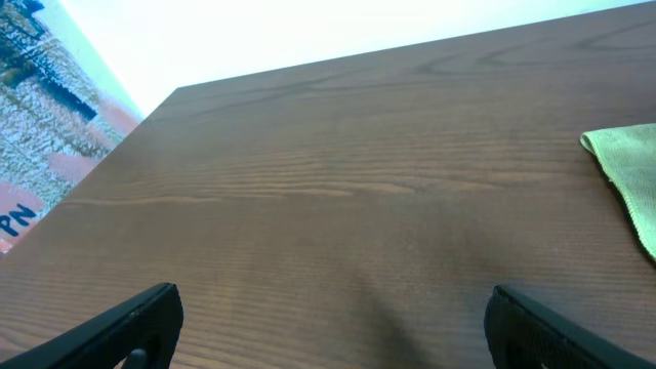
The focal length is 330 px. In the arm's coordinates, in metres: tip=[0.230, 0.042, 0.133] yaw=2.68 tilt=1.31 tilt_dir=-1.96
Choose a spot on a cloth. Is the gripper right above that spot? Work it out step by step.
Cloth: pixel (622, 147)
Going straight down, the gripper lands: below the picture
Offset right in the picture ≈ 0.226 m
Offset up in the picture ≈ 0.190 m
Picture right, in the arm's axes = (cos(yaw), sin(yaw)) = (cos(2.68), sin(2.68)) = (-0.895, 0.445)
Picture up, in the arm's axes = (-sin(yaw), cos(yaw)) = (-0.445, -0.895)
Move = offset right × picture right + offset up × picture up = 0.226 × (-0.895, 0.445) + 0.190 × (-0.445, -0.895) = (-0.287, -0.069) m
Goal = tip + move = (0.230, 0.042) + (-0.287, -0.069) = (-0.057, -0.027) m
Length of the move = √((-0.287)² + (-0.069)²) = 0.295 m
Lined up (within 0.02 m)? 0.295 ≥ 0.02, so no
